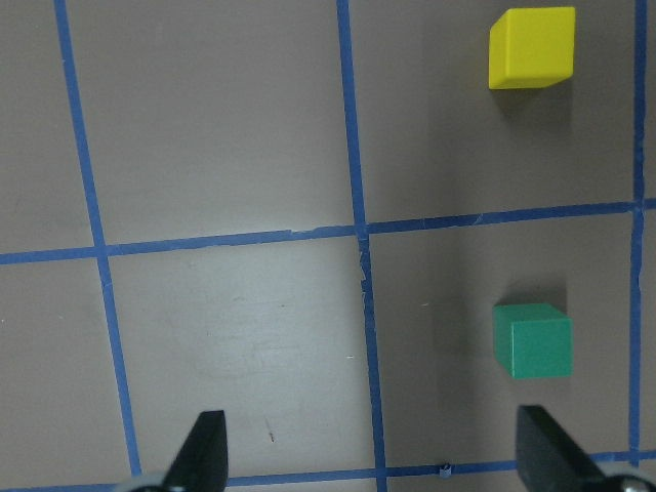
- Is the yellow cube located at x=531, y=40 left or right of the robot hand? Answer in JSON.
- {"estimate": "right"}
- Please report the up or down distance, in the wrist camera image, between the gripper's pointing line and the yellow cube located at x=531, y=40. In millimeters, please. Answer in JSON. Use signs: + is up.
- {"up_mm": 188}
- Teleop check — nudging the hand 450 mm forward, would it still be short of the yellow cube located at x=531, y=40? Answer in JSON.
- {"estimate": false}
